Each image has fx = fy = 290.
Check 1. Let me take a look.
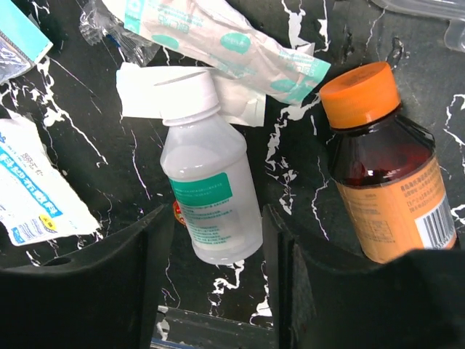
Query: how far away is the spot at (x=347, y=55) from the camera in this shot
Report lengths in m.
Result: 0.133
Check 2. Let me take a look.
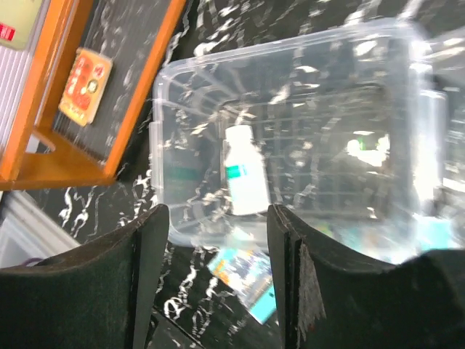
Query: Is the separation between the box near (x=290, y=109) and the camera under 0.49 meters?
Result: Yes.
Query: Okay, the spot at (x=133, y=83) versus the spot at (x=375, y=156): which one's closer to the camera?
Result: spot at (x=375, y=156)
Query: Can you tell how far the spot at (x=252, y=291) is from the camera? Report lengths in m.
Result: 0.349
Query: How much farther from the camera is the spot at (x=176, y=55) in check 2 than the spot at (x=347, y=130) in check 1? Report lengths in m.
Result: 0.282
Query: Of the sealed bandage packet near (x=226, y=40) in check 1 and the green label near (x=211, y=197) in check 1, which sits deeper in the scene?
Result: green label
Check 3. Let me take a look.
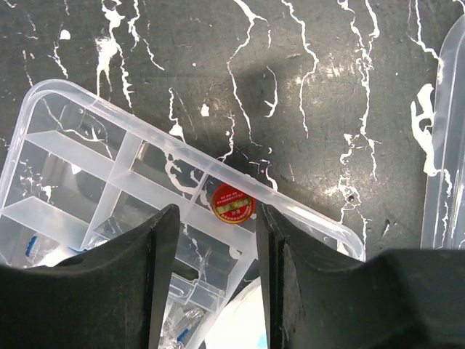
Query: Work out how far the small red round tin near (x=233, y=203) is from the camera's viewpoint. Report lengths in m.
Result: 0.169
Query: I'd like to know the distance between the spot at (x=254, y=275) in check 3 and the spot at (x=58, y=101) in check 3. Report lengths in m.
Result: 0.165
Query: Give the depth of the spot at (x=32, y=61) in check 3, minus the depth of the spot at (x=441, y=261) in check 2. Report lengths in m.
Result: 0.132
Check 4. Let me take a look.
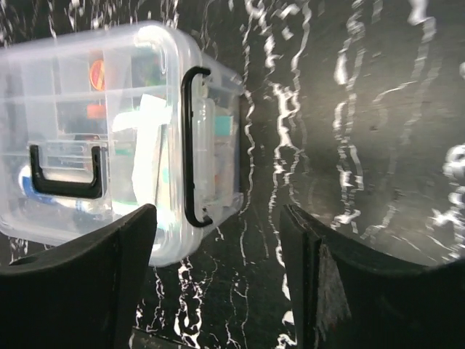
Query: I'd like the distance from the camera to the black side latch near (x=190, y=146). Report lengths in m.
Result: 0.186
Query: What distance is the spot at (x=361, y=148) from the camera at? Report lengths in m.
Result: 0.264
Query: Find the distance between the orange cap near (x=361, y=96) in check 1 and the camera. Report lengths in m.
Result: 0.108
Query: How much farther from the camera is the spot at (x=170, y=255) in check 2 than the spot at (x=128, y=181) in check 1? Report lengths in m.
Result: 0.201
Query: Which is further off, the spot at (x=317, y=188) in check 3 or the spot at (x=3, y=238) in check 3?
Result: spot at (x=3, y=238) in check 3
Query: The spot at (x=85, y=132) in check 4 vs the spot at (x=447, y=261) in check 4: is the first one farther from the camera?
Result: No.
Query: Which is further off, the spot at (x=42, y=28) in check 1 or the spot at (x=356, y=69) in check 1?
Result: spot at (x=42, y=28) in check 1
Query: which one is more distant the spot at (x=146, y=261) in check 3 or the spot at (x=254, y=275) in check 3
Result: spot at (x=254, y=275) in check 3
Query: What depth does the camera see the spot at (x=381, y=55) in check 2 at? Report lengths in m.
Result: 0.228
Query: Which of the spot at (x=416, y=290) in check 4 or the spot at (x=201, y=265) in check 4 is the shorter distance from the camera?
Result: spot at (x=416, y=290) in check 4
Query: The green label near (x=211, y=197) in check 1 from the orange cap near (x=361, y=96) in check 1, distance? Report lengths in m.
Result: 0.078
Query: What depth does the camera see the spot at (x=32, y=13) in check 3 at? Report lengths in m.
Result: 0.160
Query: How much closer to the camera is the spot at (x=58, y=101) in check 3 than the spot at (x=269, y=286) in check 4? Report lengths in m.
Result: 0.147
